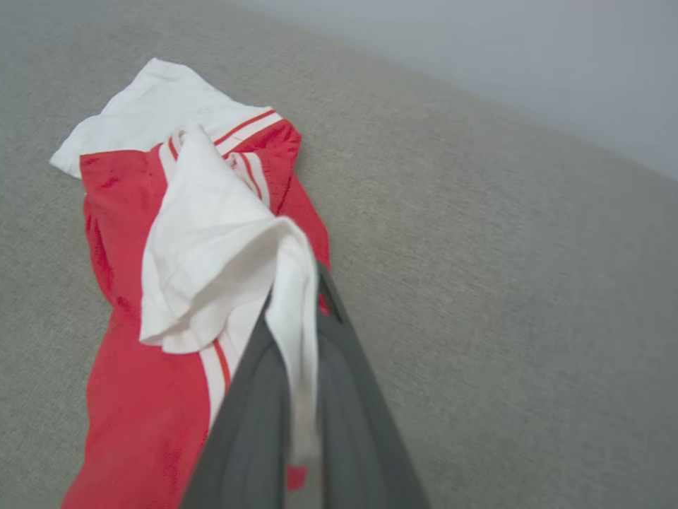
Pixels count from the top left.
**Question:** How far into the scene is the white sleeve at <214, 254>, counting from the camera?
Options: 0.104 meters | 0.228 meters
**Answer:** 0.104 meters

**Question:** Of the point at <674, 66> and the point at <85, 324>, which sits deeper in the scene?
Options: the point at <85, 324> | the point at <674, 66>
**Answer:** the point at <674, 66>

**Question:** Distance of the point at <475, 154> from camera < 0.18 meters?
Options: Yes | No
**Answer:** No

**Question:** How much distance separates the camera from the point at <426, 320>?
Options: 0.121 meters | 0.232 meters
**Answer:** 0.232 meters

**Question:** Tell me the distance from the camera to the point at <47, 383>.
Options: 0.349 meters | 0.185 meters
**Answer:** 0.185 meters

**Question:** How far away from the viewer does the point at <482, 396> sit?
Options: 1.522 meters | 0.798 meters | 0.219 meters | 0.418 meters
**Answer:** 0.219 meters

